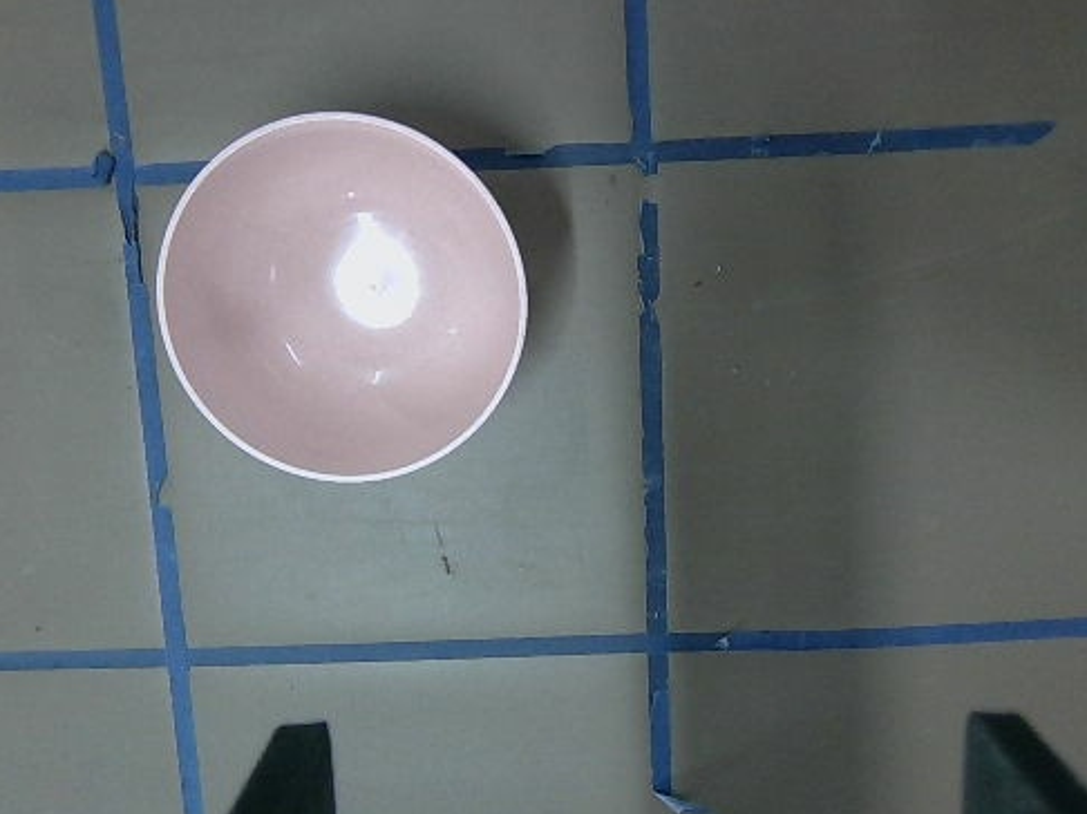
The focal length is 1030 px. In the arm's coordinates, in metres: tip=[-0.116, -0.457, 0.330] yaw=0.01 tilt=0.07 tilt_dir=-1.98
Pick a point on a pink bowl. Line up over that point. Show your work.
Pink bowl: at (343, 276)
Where the gripper would land: (606, 378)
Offset right in the image: about -0.121 m
Offset up in the image: about 0.050 m
Image right, in the arm's axes = (cos(yaw), sin(yaw)) = (cos(0.01), sin(0.01)) = (1.000, 0.010)
Image up, in the arm's axes = (-sin(yaw), cos(yaw)) = (-0.010, 1.000)
Move = offset right * image right + offset up * image up = -0.121 * (1.000, 0.010) + 0.050 * (-0.010, 1.000) = (-0.121, 0.049) m
New position = tip + move = (-0.116, -0.457) + (-0.121, 0.049) = (-0.237, -0.408) m
Distance to move = sqrt((-0.121)^2 + 0.049^2) = 0.131 m
Lined up before moving (within 0.02 m)? 0.131 >= 0.02, so no
